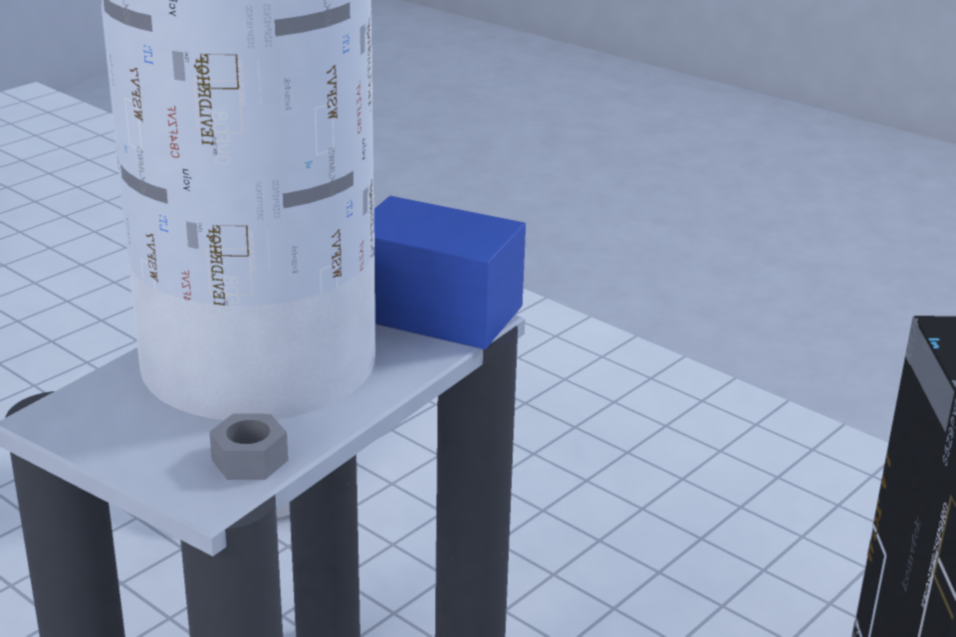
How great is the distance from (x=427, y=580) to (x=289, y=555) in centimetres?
6.7

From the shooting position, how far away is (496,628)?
0.55m

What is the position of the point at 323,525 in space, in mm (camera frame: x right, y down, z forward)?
(-61, 81, 573)

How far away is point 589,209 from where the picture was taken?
2850 mm

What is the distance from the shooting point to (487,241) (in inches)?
18.90

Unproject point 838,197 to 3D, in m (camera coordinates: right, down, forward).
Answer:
(0.726, -0.243, 2.928)

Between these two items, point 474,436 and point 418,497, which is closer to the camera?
point 474,436

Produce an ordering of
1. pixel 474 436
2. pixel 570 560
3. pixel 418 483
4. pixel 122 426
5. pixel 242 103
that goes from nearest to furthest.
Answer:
1. pixel 242 103
2. pixel 122 426
3. pixel 474 436
4. pixel 570 560
5. pixel 418 483

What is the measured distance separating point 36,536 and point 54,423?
0.131 feet

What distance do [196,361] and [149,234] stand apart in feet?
0.13

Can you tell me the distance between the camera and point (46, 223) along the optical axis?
0.98 metres

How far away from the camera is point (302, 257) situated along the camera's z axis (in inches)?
16.58

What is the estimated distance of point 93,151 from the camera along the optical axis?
1.09 metres

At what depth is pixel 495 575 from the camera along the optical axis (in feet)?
1.76

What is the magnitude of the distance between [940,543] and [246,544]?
0.24 m

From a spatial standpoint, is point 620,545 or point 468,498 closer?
point 468,498

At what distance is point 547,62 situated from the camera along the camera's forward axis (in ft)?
11.84
